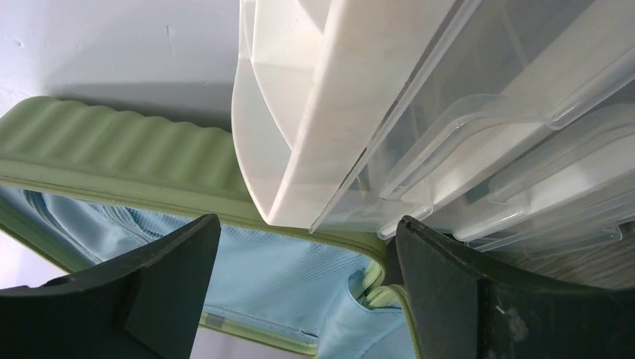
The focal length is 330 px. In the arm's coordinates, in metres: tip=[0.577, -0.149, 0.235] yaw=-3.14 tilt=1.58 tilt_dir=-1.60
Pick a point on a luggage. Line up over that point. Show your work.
Luggage: pixel (113, 175)
Going straight down, the gripper lands at: (621, 264)
Gap right in the image ≈ -0.097 m
Gap up in the image ≈ 0.090 m
Image right, in the arm's axes = (cos(yaw), sin(yaw)) = (cos(-3.14), sin(-3.14)) = (-1.000, -0.002)
Image up, in the arm's axes = (-sin(yaw), cos(yaw)) = (0.002, -1.000)
Move = gap right * image right + gap up * image up = -0.097 * (-1.000, -0.002) + 0.090 * (0.002, -1.000) = (0.097, -0.090) m
Target = tip + move = (0.577, -0.149) + (0.097, -0.090) = (0.674, -0.239) m
Distance to move = sqrt(0.097^2 + (-0.090)^2) = 0.132 m
Already lined up (within 0.02 m)? 0.132 >= 0.02, so no
